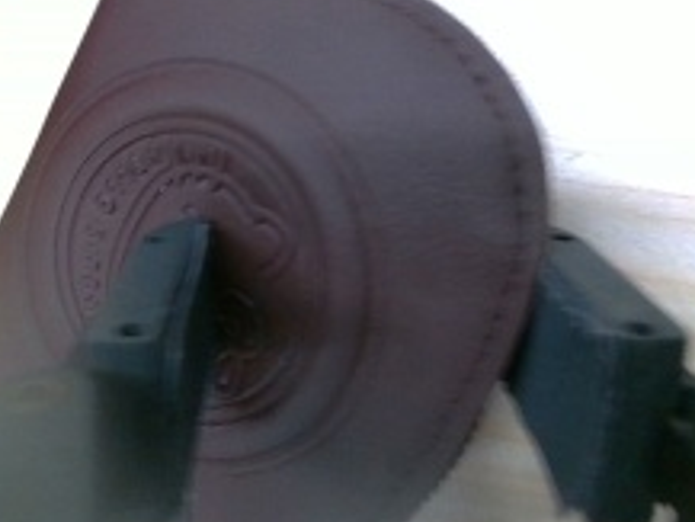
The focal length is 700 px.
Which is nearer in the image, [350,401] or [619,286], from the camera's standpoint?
[619,286]

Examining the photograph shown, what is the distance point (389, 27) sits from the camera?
0.319 ft

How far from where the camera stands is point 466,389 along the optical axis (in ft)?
0.327

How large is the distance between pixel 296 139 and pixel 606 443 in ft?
0.186

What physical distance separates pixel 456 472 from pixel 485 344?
0.138ft

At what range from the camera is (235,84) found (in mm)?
103

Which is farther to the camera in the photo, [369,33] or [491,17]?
[491,17]

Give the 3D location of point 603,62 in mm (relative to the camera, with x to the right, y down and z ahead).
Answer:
(42, -33, 116)

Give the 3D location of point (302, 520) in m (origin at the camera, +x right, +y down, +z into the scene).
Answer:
(-0.007, 0.039, 0.107)

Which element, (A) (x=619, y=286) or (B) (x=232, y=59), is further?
(B) (x=232, y=59)

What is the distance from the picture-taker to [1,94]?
14.2 centimetres

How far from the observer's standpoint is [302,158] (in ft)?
0.331

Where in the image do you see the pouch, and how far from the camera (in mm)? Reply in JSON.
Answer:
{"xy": [318, 120], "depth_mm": 100}

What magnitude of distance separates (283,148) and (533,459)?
70 mm

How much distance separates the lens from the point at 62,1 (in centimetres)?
13.7

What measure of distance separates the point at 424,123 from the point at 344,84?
0.50 inches

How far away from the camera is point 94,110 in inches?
4.37

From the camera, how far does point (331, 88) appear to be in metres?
0.099
